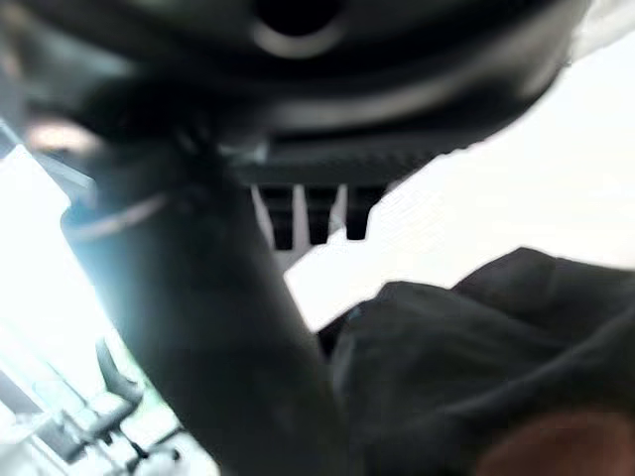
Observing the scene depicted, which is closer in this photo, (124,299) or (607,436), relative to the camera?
(124,299)

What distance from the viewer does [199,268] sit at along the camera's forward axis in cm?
6.5

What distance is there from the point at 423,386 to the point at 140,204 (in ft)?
0.572

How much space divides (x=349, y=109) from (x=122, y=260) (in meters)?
0.057

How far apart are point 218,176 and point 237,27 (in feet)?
0.088

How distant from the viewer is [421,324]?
20.5 cm

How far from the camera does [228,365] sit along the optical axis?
0.074 m

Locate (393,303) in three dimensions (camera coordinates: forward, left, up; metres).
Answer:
(0.237, -0.061, -0.044)

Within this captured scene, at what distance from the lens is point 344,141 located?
0.211 ft

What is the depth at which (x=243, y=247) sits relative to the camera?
69 mm

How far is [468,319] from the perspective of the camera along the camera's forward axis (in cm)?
19.1

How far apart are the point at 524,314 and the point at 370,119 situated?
0.203 meters

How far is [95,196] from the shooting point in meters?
0.061

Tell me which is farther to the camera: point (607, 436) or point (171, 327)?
point (607, 436)

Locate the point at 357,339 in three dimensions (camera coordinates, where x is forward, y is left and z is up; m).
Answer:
(0.224, -0.031, -0.068)

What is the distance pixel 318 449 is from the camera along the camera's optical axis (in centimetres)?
9.1

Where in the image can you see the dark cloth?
[466,367]
